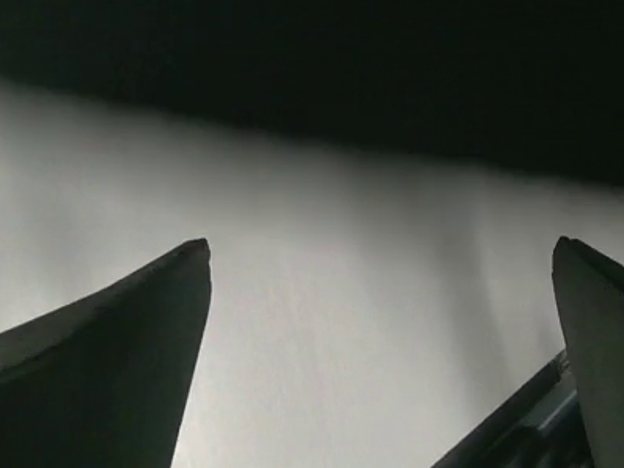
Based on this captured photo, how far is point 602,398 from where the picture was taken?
4.49 inches

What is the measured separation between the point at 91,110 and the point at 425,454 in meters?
0.280

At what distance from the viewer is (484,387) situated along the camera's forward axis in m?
0.435

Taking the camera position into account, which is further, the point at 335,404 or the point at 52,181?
the point at 335,404

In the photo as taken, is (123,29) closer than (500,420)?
Yes

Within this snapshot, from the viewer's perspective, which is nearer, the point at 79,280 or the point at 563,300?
the point at 563,300

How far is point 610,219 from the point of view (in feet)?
1.946

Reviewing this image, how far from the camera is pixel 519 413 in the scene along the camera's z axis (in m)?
0.466

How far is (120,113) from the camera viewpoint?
27.5 cm

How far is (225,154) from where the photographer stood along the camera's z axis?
1.010 feet

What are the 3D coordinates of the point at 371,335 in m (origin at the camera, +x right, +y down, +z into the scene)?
(0.035, 0.058, 0.365)

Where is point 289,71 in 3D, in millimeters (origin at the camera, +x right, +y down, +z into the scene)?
(-12, -91, 337)

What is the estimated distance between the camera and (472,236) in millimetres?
435

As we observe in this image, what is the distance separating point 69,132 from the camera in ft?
0.860

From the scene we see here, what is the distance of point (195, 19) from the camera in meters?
0.300

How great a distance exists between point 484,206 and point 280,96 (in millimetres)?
195

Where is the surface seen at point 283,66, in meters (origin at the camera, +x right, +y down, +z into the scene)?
(-0.016, -0.093, 0.333)

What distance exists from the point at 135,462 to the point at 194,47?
0.228 metres

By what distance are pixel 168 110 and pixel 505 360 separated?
307 mm

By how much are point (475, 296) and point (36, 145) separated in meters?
0.298

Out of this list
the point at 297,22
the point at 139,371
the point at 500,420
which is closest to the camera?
the point at 139,371

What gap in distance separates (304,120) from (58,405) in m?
0.269

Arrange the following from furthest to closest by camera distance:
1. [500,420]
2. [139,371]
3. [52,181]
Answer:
[500,420] > [52,181] > [139,371]
